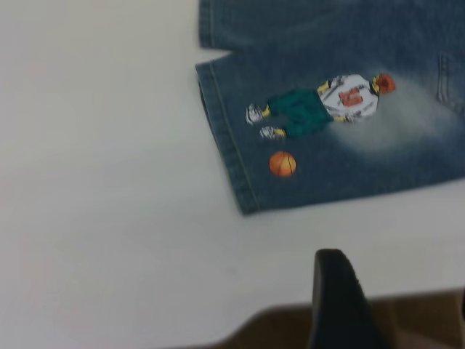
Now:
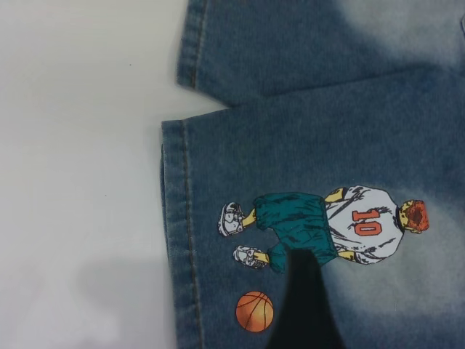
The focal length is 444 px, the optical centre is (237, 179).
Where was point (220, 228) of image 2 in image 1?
[247, 120]
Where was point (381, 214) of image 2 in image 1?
[360, 90]
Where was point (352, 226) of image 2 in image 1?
[340, 101]
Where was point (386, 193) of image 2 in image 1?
[359, 75]
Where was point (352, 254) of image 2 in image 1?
[344, 117]
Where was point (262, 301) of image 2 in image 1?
[286, 156]
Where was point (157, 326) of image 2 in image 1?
[218, 181]
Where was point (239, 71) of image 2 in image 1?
[239, 30]
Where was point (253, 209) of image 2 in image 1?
[267, 105]
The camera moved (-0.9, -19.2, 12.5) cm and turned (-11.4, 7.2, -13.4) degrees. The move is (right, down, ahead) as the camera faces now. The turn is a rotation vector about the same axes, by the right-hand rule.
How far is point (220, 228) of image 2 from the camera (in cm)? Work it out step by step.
Match in image 1: (247, 120)
Lens distortion: small
Corrected for the turn = (247, 120) rotated by (11.4, -7.2, 13.4) degrees = (215, 24)
Disparity in y = 24 - 228 = -204 px
Pixels from centre = 24 - 179 = -155 px
Depth = (focal length * move down - pixels from centre * move ahead) / disparity = (444 * (-19.2) - (-155) * 12.5) / (-204) = (-8524.8 - (-1937.5)) / (-204) = -6587.3 / (-204) = 32.3 cm
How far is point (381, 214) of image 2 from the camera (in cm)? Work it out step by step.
Match in image 1: (360, 90)
Lens distortion: small
Corrected for the turn = (360, 90) rotated by (11.4, -7.2, 13.4) degrees = (335, 24)
Disparity in y = 24 - 214 = -190 px
Pixels from centre = 24 - 179 = -155 px
Depth = (focal length * move down - pixels from centre * move ahead) / disparity = (444 * (-19.2) - (-155) * 12.5) / (-190) = (-8524.8 - (-1937.5)) / (-190) = -6587.3 / (-190) = 34.7 cm
